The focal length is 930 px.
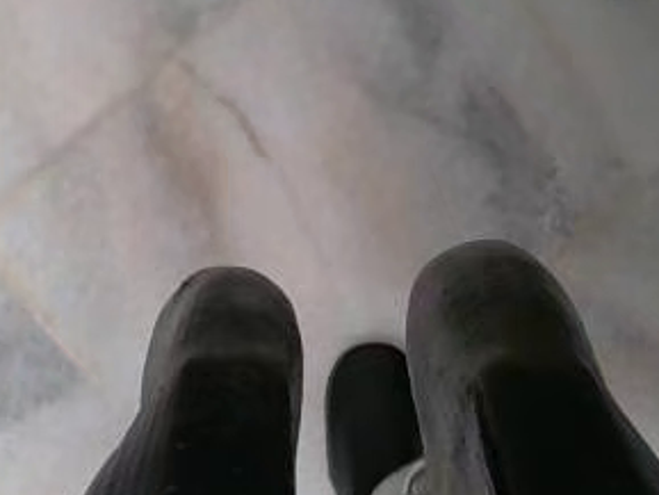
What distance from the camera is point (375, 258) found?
66.5 cm

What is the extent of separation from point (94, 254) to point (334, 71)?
0.715 ft

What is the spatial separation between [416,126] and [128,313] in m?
0.247

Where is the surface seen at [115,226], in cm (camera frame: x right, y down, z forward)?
(-15.6, -1.5, 66.4)

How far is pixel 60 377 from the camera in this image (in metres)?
0.657

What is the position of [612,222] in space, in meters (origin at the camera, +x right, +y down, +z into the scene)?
(0.201, -0.018, 0.670)

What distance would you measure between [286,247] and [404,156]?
0.108 metres

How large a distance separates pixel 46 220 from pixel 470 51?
1.085 feet

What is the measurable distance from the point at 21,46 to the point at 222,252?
0.212 m

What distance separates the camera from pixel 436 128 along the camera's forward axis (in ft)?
2.204

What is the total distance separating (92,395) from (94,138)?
18.7 centimetres

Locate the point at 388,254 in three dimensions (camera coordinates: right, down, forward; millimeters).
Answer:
(42, 5, 666)

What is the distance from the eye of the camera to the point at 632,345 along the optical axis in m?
0.665

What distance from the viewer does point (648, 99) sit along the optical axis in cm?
67.6

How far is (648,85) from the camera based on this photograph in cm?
67.7

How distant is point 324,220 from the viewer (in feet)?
2.186

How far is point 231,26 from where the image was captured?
67.4 centimetres

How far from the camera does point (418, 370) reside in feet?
0.337
